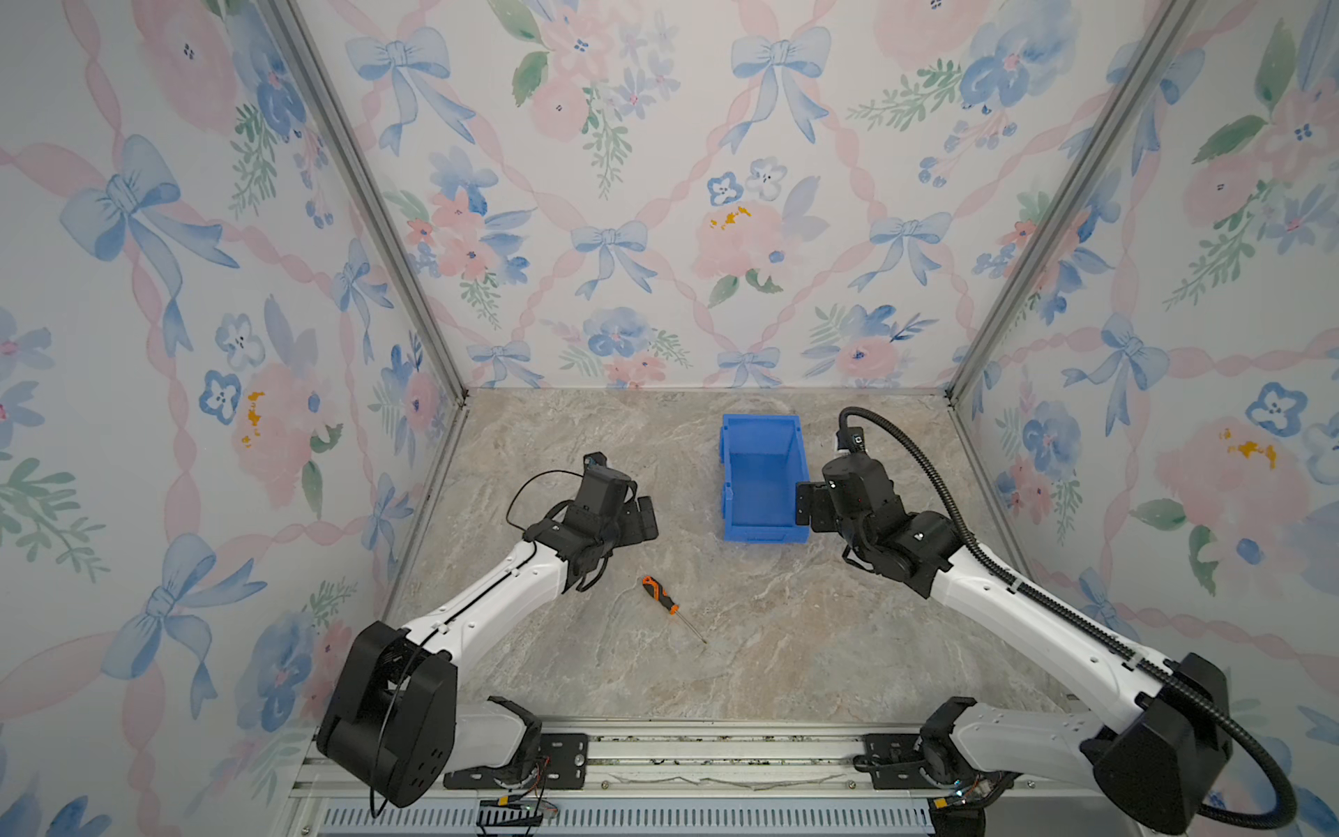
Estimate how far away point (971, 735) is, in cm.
61.8
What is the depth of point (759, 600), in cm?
91.2
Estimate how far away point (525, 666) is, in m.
0.844
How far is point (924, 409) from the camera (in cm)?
119.3
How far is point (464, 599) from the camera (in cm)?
50.0
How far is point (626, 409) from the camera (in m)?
1.195
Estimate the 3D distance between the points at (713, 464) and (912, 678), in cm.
51.8
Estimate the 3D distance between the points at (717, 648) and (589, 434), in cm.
52.8
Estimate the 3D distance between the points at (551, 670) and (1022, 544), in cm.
92.3
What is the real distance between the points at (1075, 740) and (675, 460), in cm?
76.3
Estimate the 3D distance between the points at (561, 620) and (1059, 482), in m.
0.912
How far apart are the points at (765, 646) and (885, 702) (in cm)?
19.7
